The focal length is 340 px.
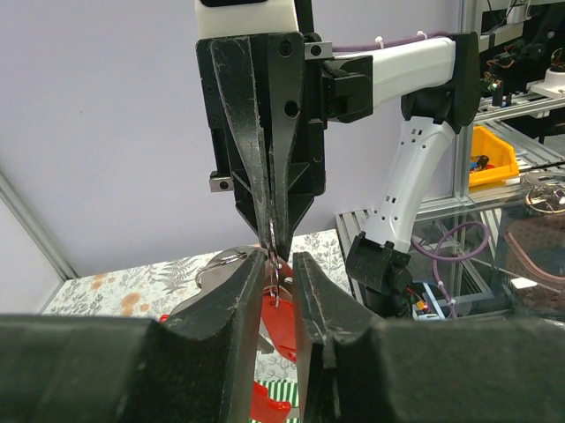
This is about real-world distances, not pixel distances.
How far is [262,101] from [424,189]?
373mm

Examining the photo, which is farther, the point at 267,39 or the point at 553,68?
the point at 553,68

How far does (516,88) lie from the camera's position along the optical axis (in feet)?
3.871

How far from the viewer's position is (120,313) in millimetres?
730

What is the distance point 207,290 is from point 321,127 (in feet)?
0.400

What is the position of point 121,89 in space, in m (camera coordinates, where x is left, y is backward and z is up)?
(0.333, -0.694, 0.259)

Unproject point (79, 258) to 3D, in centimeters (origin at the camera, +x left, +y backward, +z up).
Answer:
(55.3, -91.4, -11.5)

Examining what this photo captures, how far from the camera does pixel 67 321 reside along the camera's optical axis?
1.32 inches

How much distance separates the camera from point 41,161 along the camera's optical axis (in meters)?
0.768

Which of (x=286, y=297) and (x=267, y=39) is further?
(x=267, y=39)

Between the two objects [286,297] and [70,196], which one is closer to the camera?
[286,297]

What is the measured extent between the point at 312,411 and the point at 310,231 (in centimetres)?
81.3

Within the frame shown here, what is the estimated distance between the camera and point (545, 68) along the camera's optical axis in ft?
3.739

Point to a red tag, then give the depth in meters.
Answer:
(281, 322), 0.160 meters

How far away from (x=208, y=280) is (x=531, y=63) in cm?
140.6

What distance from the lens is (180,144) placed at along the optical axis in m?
0.759

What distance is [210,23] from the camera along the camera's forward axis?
0.186 m

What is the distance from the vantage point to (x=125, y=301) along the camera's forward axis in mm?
760
